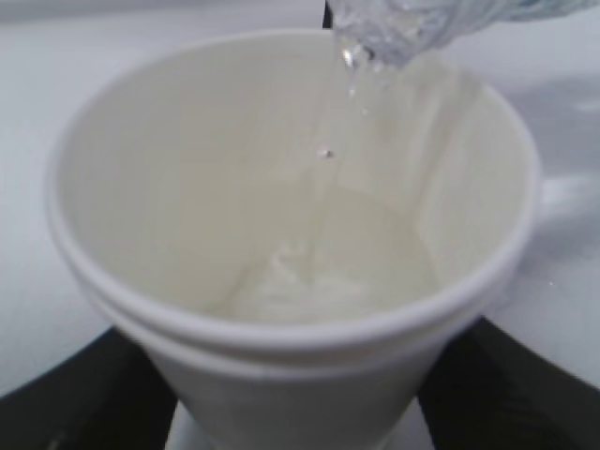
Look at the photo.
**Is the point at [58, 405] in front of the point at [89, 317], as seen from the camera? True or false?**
True.

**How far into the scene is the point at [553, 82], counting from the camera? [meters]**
0.279 meters.

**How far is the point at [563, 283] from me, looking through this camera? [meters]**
0.171 meters.

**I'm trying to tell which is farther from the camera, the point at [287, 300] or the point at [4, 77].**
The point at [4, 77].

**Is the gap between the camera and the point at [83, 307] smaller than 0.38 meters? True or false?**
True.

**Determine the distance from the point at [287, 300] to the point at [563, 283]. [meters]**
0.105 meters.

